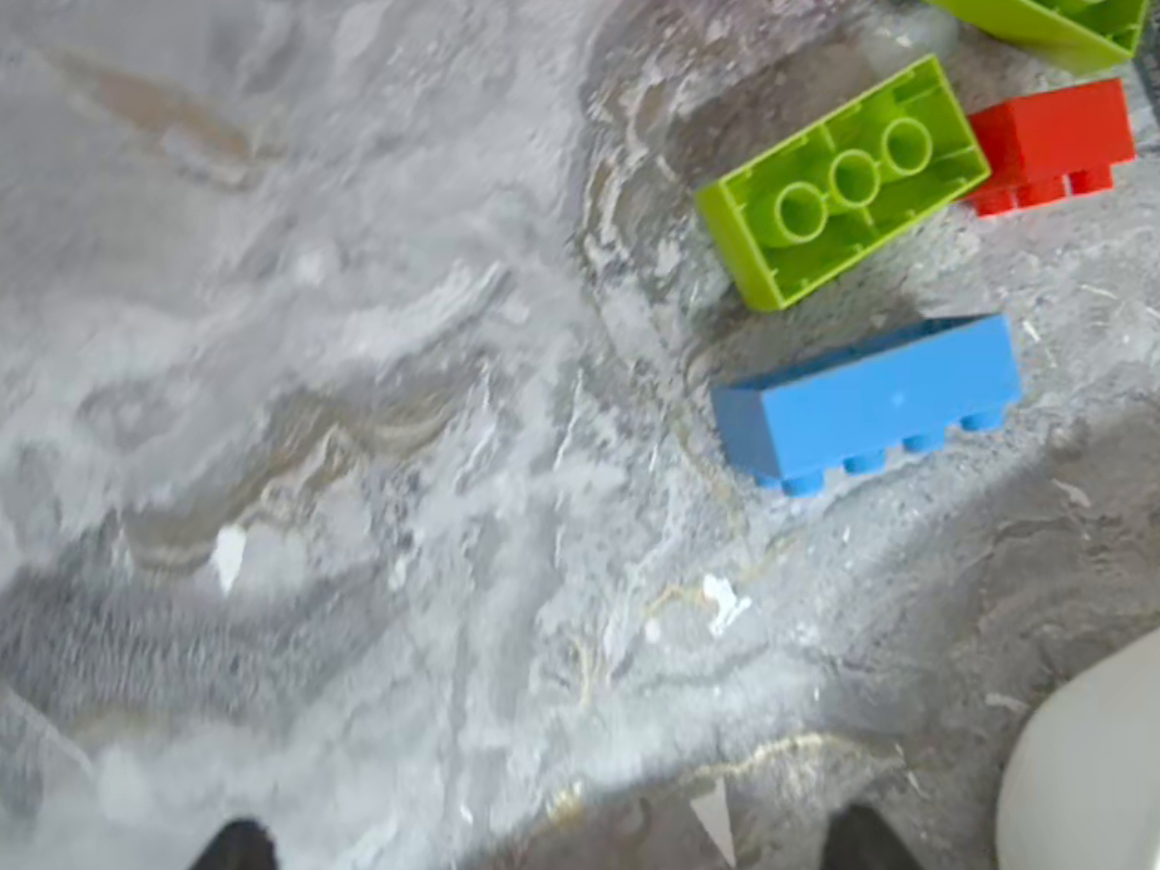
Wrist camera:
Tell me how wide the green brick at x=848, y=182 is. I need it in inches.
1.2 inches
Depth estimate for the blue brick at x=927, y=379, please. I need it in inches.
9.0 inches
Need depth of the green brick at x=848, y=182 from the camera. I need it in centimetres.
24.5 centimetres
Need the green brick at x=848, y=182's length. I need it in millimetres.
70 millimetres
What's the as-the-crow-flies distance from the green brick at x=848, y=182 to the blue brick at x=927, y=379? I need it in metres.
0.049 metres
